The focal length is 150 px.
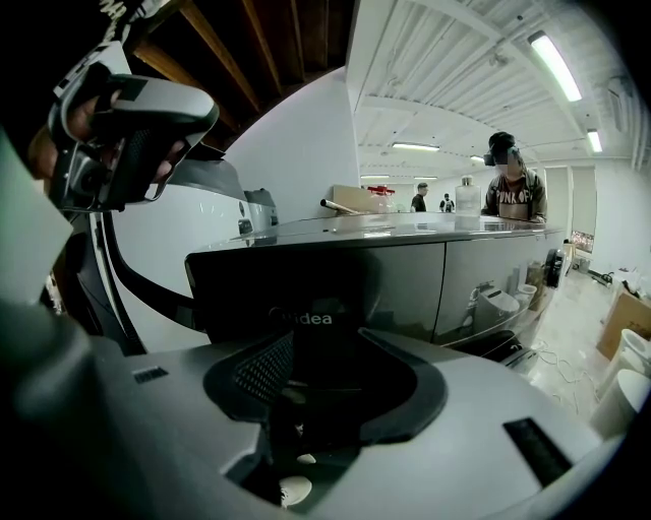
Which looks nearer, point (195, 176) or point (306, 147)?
point (195, 176)

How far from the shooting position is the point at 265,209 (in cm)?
104.0

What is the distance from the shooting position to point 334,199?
132.6cm

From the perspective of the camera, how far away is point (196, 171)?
0.28 metres

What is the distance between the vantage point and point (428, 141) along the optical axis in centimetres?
275.6

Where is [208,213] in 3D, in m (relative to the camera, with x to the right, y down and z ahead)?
(-0.292, -0.102, 0.314)

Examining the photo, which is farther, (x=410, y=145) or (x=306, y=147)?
(x=410, y=145)

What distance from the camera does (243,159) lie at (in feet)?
4.07

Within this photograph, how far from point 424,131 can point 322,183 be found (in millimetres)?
2979

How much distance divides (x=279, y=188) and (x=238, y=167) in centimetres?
47.5

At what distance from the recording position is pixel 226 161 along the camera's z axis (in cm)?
38.6

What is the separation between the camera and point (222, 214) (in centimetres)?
36.2

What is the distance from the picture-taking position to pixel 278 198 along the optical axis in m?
1.38

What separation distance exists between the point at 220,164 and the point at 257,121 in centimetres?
134.3

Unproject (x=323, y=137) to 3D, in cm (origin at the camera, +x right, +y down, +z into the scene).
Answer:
(-2.8, -113.5, 126.3)

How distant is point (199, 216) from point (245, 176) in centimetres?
130.3

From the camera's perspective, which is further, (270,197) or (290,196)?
(290,196)
